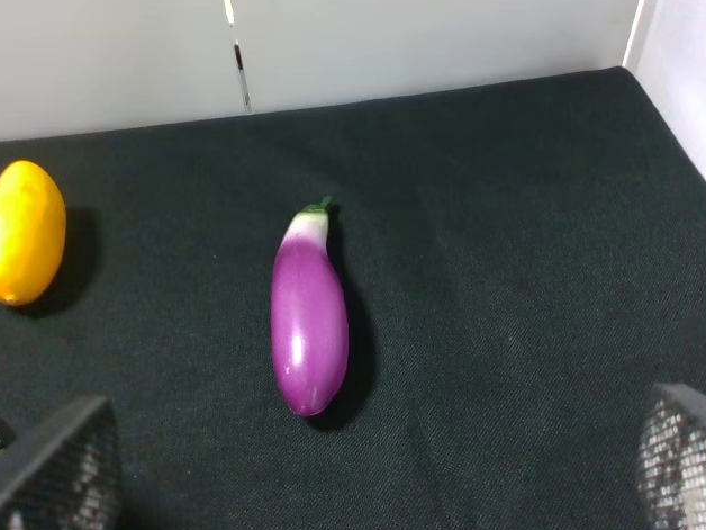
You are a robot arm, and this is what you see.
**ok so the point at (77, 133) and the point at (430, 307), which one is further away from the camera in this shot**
The point at (77, 133).

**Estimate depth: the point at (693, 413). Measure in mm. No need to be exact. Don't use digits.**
Ninety-seven millimetres.

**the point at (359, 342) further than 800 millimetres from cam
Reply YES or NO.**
NO.

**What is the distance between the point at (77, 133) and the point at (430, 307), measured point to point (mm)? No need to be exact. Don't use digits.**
Four hundred one millimetres.

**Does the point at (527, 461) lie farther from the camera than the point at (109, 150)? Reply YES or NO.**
NO.

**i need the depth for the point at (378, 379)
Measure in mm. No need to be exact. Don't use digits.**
Four hundred thirty-one millimetres.

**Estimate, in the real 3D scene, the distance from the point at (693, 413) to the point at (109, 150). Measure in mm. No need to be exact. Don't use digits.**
Five hundred ninety-three millimetres.

